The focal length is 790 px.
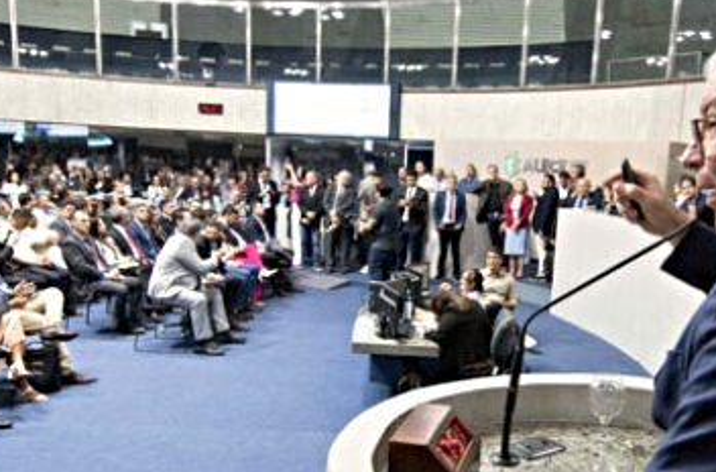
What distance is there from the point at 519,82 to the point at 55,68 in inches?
328

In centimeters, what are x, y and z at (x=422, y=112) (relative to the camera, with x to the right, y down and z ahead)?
(120, -212, 1416)

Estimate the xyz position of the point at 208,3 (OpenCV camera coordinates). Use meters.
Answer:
(-2.68, -4.26, 15.58)

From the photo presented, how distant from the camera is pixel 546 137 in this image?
40.8 ft

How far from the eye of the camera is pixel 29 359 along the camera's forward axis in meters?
6.11

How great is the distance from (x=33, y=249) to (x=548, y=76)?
8207 millimetres

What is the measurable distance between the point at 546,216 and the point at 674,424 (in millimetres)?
10079

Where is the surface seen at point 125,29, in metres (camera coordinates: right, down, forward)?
(-4.17, -3.70, 15.44)

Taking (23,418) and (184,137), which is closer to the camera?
(23,418)

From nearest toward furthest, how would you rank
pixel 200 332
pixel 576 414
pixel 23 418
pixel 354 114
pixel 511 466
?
pixel 511 466 < pixel 576 414 < pixel 23 418 < pixel 200 332 < pixel 354 114

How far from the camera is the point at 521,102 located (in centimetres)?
1283

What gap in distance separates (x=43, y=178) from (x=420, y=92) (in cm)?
684

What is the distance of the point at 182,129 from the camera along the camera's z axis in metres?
15.7

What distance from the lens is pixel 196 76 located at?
15.7m

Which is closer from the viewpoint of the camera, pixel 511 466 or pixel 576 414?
pixel 511 466

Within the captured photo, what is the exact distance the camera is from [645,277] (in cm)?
638

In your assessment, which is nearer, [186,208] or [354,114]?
[186,208]

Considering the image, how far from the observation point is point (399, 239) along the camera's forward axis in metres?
11.2

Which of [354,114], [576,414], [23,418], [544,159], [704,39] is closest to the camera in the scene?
[576,414]

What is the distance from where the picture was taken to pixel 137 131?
51.9 feet

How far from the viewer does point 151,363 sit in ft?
22.7

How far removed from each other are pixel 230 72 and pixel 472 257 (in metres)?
6.49

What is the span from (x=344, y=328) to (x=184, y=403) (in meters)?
2.99
